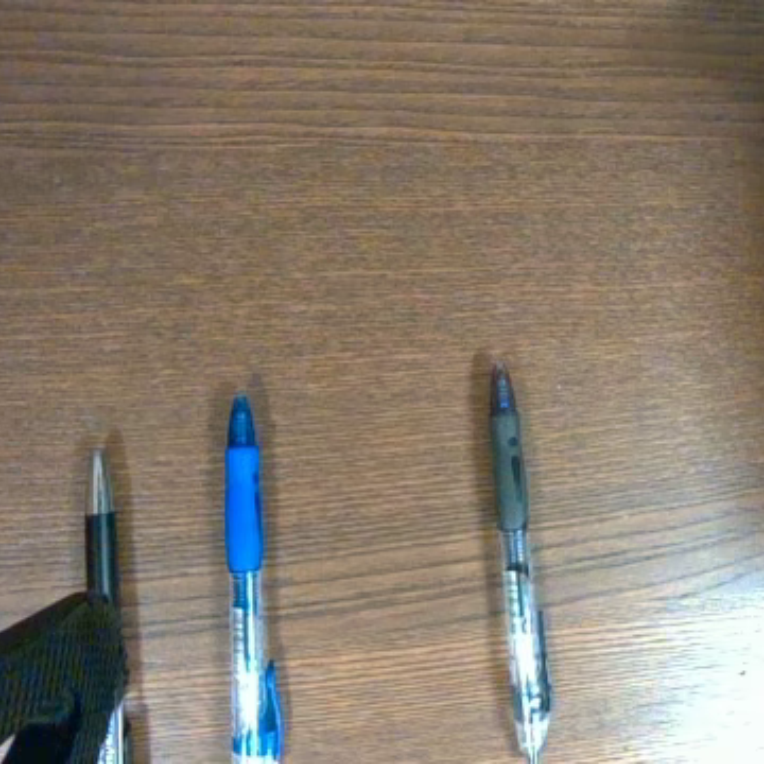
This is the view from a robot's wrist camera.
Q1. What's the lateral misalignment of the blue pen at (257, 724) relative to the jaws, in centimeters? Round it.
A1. 7 cm left

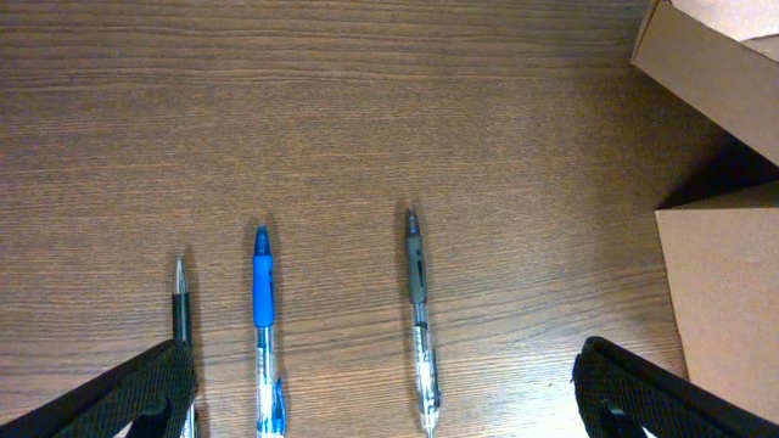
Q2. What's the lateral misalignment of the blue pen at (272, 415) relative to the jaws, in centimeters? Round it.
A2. 7 cm left

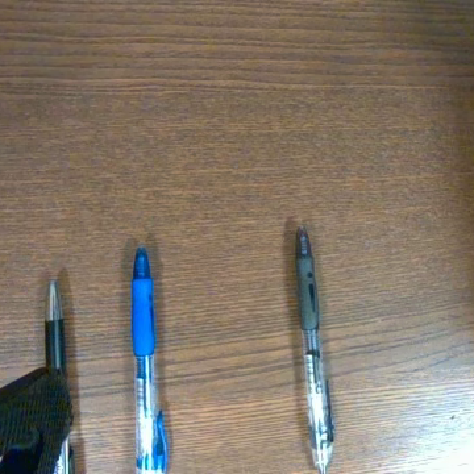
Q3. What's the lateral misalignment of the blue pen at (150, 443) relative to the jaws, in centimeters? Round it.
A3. 7 cm left

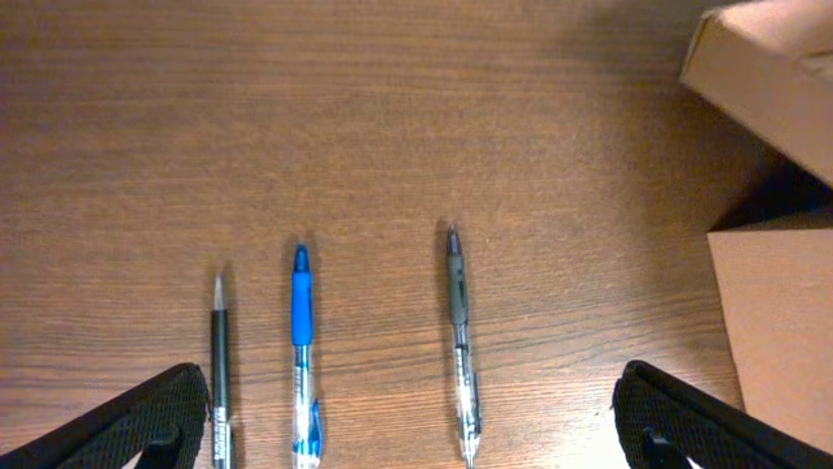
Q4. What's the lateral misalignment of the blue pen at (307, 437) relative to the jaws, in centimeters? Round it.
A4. 6 cm left

